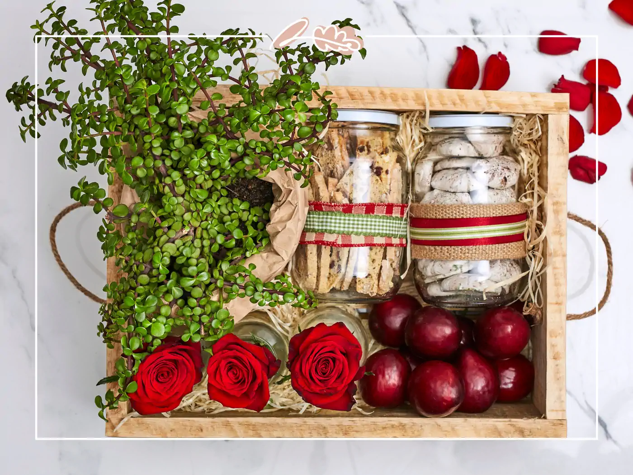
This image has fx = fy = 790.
Give the 3D distance separating the kraft paper wrap seen at (276, 228) and the second glass mason jar seen at (356, 211). Use a full sentence.
The Euclidean distance from the kraft paper wrap seen at (276, 228) to the second glass mason jar seen at (356, 211) measures 0.071 m.
How far is the kraft paper wrap seen at (276, 228) from where the picture was taken? Use a full sentence.
The z-distance from the camera to the kraft paper wrap seen at (276, 228) is 0.667 m.
How long would a straight line from the red striped ribbon seen at (466, 224) to the wooden crate seen at (406, 419) be? Use a full sentence.
Measured point to point, the red striped ribbon seen at (466, 224) and the wooden crate seen at (406, 419) are 0.178 m apart.
Need depth of the wooden crate seen at (406, 419) from the camera. Use a full sentence.
Relative to the camera, the wooden crate seen at (406, 419) sits at a depth of 0.687 m.
I want to know how far the red striped ribbon seen at (466, 224) is from the camera. Use a full sentence.
In this image, the depth of the red striped ribbon seen at (466, 224) is roughly 0.681 m.
Along the viewing direction, how far away is the glass mason jar seen at (466, 180)? Use a full sentence.
From the lens, the glass mason jar seen at (466, 180) is about 0.686 m away.
Please report the distance between the lens and the second glass mason jar seen at (356, 211). Use a full sentence.
Along the camera's viewing axis, the second glass mason jar seen at (356, 211) is 0.681 m out.
The surface at (60, 362) — depth? Use a full sentence.
Measured from the camera, the surface at (60, 362) is 0.818 m away.
